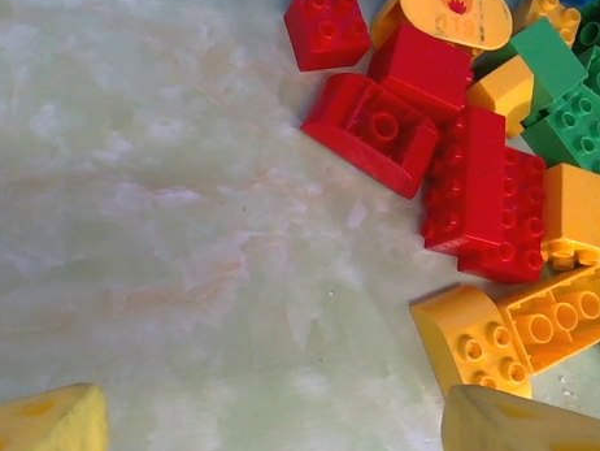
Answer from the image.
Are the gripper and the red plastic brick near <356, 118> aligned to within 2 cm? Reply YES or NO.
NO
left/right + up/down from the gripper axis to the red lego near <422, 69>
right 6.6 cm; up 1.9 cm
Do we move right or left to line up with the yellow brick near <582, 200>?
right
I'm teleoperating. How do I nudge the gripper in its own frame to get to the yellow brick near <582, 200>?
right 14.5 cm; down 3.7 cm; forward 14.8 cm
